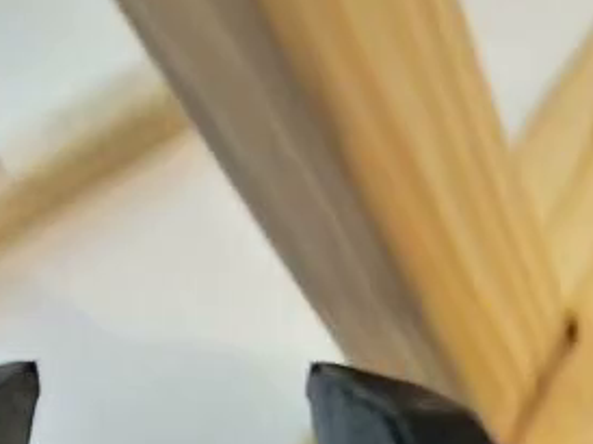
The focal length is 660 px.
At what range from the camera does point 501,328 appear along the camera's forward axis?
117mm

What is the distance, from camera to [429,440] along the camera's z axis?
70 millimetres

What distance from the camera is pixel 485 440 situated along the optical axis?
0.236 feet

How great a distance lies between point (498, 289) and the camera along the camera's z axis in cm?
11.6

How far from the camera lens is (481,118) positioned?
111mm
